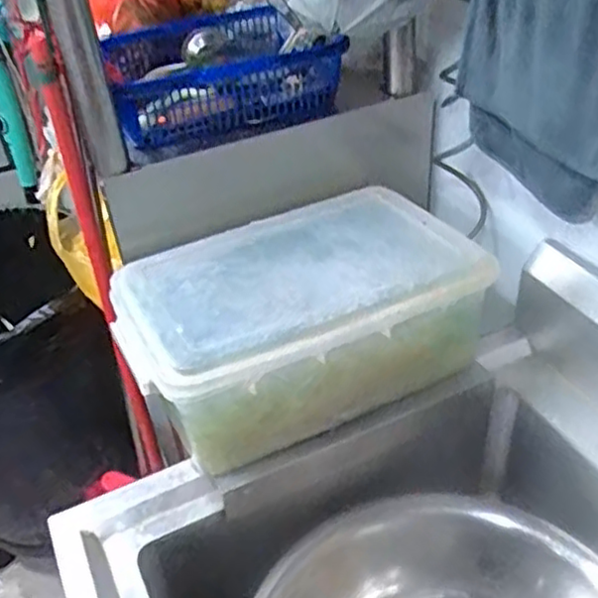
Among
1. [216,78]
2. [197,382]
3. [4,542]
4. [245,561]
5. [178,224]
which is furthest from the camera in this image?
[4,542]

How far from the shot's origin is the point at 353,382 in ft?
2.71

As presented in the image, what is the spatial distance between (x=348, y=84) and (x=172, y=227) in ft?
1.13

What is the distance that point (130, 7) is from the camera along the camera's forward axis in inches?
44.13

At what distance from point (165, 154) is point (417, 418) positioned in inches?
19.29

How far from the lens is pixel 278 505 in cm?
83.7

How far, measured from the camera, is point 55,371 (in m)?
1.32

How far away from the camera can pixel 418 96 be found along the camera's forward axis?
42.23 inches

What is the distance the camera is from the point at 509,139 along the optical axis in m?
0.82

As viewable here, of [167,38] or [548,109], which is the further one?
[167,38]

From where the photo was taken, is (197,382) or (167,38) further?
(167,38)

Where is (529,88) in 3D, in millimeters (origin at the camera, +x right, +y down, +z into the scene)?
(250, -228, 766)

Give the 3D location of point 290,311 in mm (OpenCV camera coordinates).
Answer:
(-10, 15, 798)

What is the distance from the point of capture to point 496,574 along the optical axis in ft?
2.84

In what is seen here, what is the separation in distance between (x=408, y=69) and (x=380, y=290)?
0.40 metres

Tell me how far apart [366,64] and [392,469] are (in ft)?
1.95

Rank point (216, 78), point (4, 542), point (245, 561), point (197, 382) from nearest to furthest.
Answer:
point (197, 382) < point (245, 561) < point (216, 78) < point (4, 542)

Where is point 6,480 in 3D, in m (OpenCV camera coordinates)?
(-0.621, 0.385, 1.493)

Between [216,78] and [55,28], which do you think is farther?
[216,78]

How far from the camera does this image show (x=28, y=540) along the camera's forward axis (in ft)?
5.32

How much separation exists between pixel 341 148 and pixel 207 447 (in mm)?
512

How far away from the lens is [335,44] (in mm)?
962

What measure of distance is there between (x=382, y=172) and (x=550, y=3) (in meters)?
0.46
